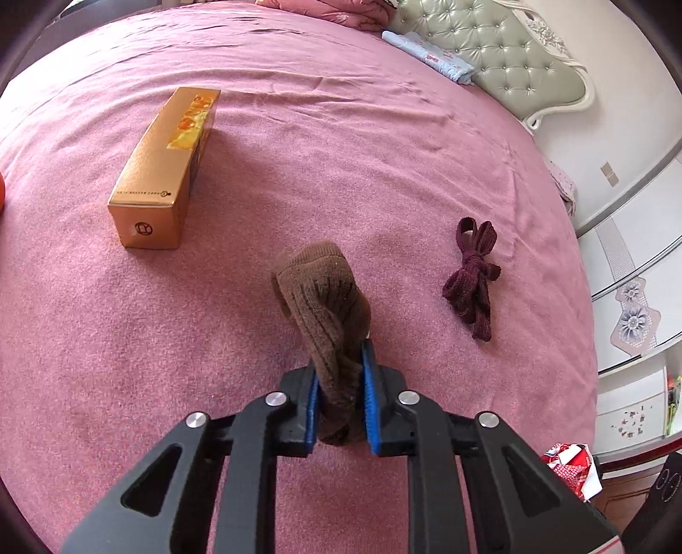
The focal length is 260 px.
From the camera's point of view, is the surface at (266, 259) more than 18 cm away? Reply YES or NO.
NO
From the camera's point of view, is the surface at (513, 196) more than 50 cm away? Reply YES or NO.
NO
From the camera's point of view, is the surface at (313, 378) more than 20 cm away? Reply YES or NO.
NO
